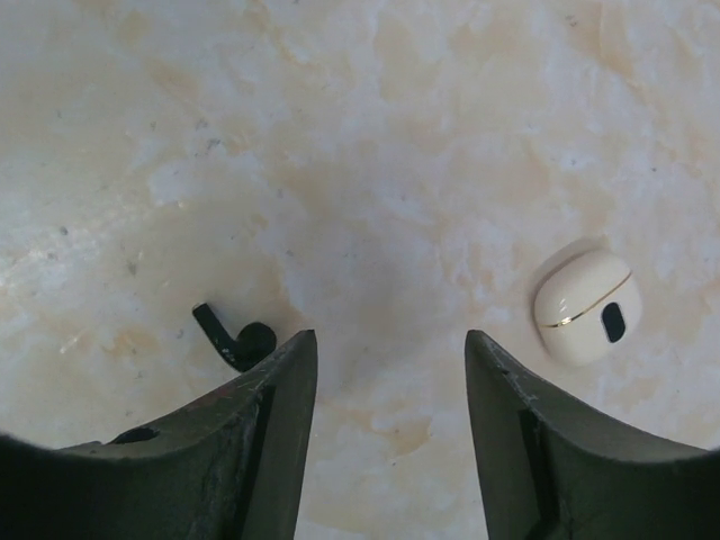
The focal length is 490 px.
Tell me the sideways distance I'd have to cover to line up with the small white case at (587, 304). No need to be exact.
My estimate is 8 cm to the right.
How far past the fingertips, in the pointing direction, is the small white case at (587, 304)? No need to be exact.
It's 5 cm.
